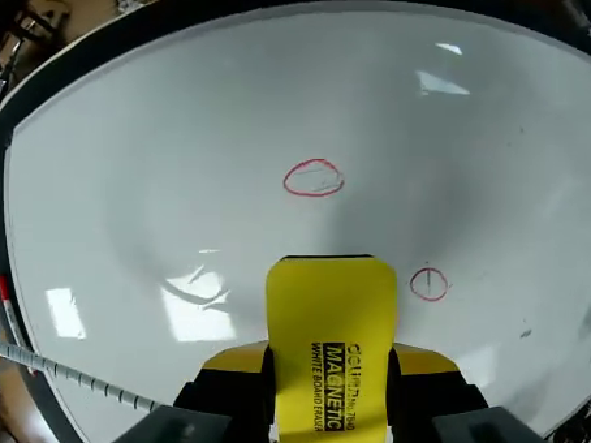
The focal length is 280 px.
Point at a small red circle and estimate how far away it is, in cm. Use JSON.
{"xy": [428, 284], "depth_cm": 19.6}
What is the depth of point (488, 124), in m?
0.197
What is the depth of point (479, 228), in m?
0.199
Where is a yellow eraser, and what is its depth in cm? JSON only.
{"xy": [332, 321], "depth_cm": 9.0}
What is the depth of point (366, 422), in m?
0.088
